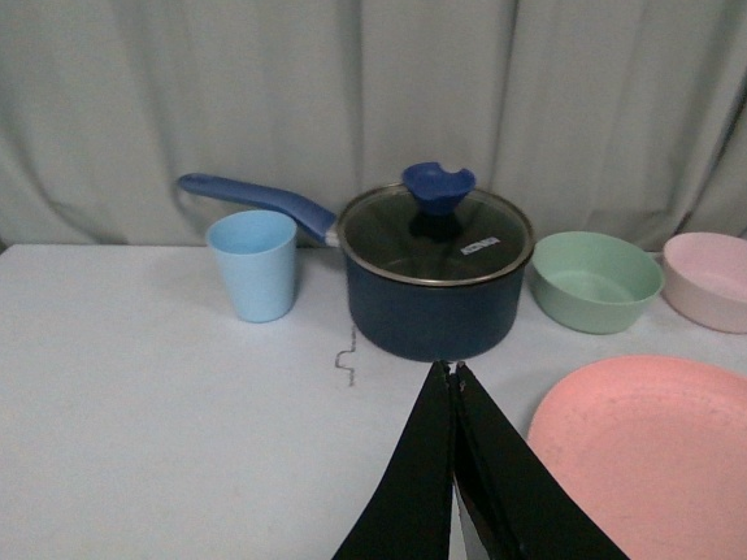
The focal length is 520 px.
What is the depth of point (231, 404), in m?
0.402
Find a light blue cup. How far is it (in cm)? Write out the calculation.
Position in the image: (252, 242)
Endpoints: (251, 211), (251, 321)
Size in pixels = 321 - 211 = 110 px
Actual size ≈ 10.2 cm
Distance from the camera = focal length · actual size / size in pixels = 520 · 10.2 / 110 = 48.2 cm
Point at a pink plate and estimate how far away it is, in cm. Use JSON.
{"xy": [682, 455], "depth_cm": 35.9}
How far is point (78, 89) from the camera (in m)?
0.449
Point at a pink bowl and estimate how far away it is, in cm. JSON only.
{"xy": [728, 283], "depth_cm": 53.7}
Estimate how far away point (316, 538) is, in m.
0.314
